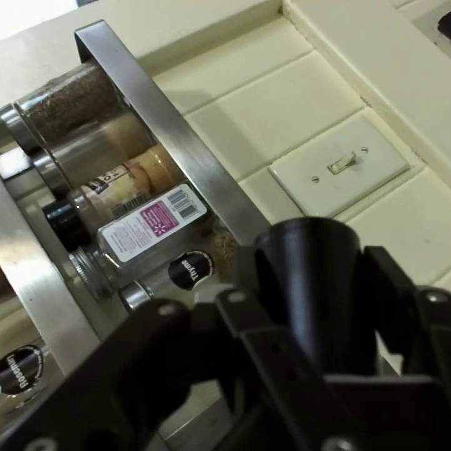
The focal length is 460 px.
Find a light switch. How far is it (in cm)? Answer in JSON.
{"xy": [339, 166], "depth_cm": 41.0}
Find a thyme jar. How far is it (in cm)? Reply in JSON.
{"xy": [191, 269], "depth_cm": 30.3}
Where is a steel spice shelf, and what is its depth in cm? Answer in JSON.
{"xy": [173, 134], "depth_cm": 31.1}
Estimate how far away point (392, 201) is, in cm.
40.6
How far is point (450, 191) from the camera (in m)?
0.415
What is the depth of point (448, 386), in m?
0.085
